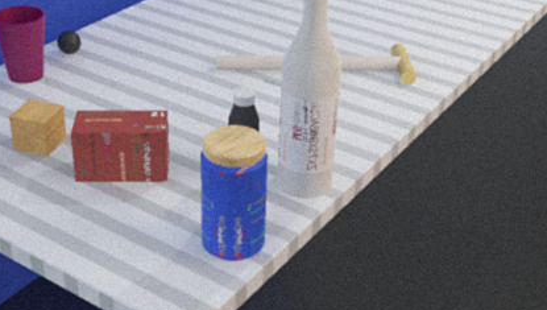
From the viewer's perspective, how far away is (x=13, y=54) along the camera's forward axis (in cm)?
136.6

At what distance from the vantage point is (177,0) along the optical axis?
5.680 feet

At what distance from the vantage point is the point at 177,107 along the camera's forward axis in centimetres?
135.0

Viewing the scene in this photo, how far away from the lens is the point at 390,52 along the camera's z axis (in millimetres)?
1522

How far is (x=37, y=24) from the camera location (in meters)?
1.353

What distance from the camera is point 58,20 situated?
1.795m

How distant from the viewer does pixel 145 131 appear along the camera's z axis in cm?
113.0

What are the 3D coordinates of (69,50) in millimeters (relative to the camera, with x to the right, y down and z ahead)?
(-360, -183, 1481)

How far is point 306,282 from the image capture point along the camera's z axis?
6.670ft

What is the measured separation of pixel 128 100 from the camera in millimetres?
1363

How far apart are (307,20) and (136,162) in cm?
31.0

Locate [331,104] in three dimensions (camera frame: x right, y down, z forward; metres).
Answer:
(0.074, -0.064, 1.084)

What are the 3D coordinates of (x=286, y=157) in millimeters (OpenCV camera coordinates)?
(17, 3, 1128)

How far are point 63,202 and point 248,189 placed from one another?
291mm
